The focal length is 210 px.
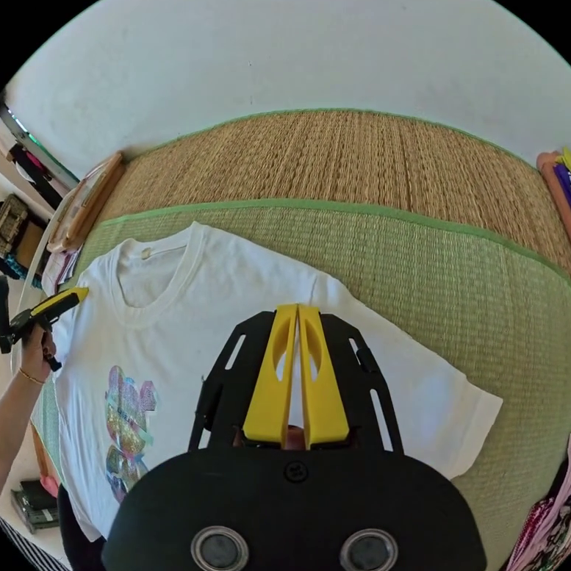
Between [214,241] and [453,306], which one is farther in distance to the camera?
[214,241]

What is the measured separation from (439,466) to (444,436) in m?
0.03

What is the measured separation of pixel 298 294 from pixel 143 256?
261mm

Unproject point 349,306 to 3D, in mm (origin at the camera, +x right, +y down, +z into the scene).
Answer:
(59, 19, 184)

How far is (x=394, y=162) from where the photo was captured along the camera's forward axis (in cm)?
24.1

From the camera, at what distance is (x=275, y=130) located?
0.33 meters

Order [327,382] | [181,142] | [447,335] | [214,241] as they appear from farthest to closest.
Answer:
[181,142] > [214,241] > [447,335] > [327,382]

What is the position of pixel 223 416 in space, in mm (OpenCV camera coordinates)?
(-22, 43, 58)

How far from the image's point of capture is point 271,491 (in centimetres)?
3.4

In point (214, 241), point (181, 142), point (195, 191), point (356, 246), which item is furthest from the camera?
point (181, 142)

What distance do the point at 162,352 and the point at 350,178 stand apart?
0.32m

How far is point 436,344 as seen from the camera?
0.15m

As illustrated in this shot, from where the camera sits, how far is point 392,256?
0.19m

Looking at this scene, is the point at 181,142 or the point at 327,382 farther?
the point at 181,142

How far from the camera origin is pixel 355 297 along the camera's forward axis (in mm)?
189

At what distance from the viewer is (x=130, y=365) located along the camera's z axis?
0.23 m

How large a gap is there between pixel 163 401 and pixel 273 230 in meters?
0.24

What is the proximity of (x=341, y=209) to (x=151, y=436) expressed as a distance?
1.198ft

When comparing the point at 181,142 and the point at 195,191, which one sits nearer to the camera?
the point at 195,191

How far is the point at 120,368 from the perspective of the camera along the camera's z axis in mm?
230

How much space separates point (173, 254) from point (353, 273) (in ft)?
0.78

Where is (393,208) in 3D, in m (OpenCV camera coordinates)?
(0.123, -0.093, 0.213)

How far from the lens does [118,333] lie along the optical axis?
25.1 centimetres
